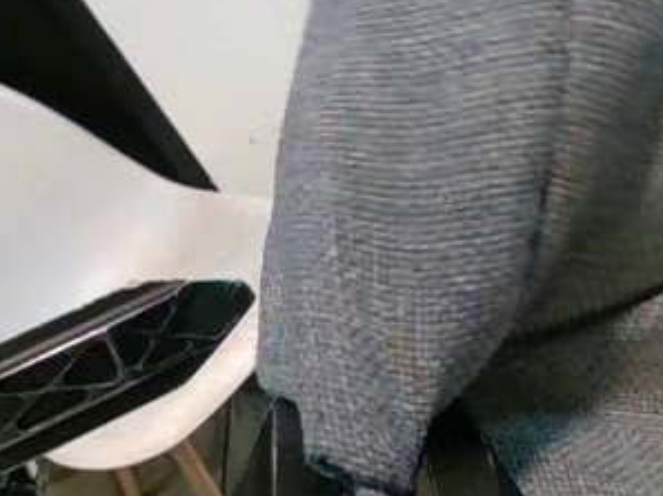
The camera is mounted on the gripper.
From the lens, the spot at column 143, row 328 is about 8.9 inches away.
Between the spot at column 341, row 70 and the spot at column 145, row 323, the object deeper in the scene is the spot at column 145, row 323.
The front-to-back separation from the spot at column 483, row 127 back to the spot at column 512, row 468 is 0.9 inches.
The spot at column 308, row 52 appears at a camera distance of 3.7 inches.
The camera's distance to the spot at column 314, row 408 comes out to 3.3 inches.
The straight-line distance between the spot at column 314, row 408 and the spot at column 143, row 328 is 5.9 inches.
